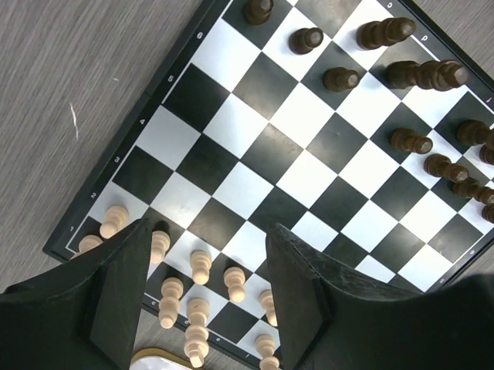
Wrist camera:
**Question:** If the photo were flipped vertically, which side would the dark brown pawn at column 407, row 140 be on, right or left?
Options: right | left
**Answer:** right

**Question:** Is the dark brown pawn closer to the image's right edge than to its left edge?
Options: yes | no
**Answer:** yes

